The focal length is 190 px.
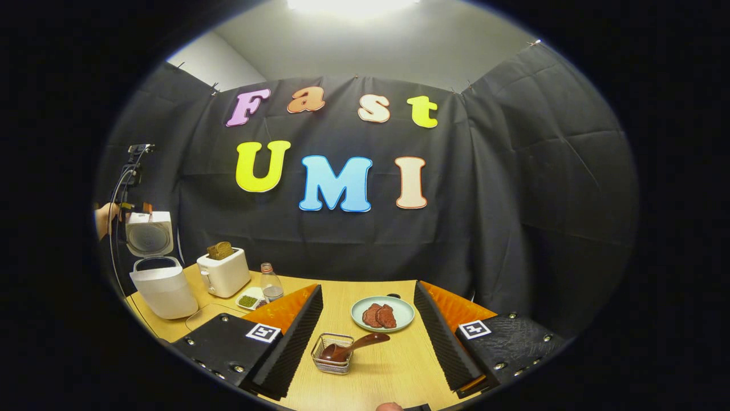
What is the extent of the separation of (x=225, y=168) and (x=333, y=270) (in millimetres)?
884

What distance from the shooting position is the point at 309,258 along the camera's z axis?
853 millimetres

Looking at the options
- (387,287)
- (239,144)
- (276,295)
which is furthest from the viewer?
(239,144)

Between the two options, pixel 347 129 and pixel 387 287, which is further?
pixel 347 129

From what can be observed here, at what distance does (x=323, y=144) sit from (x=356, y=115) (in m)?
0.27

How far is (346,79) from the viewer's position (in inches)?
35.64

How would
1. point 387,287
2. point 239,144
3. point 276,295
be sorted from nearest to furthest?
point 276,295 → point 387,287 → point 239,144

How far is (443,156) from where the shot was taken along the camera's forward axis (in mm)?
930

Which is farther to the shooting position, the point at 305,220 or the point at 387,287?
the point at 305,220

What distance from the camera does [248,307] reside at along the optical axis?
428 millimetres

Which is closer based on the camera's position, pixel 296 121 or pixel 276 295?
pixel 276 295

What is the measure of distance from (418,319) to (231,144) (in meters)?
1.29

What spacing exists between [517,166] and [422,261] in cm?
70.7

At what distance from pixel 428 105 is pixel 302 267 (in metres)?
1.32

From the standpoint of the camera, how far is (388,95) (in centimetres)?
95.3

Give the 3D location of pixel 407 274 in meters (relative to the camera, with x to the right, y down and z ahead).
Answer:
(0.210, 0.387, 0.878)

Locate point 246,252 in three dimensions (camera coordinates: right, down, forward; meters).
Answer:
(-0.654, 0.271, 0.820)

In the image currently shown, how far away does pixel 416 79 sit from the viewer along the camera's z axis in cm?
107.4

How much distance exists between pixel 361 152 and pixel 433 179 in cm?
41.5

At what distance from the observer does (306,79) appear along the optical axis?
0.85m

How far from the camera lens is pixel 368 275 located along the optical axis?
2.843 feet

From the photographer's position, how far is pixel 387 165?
2.989ft

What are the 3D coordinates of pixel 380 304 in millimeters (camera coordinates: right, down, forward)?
(46, 360, 532)
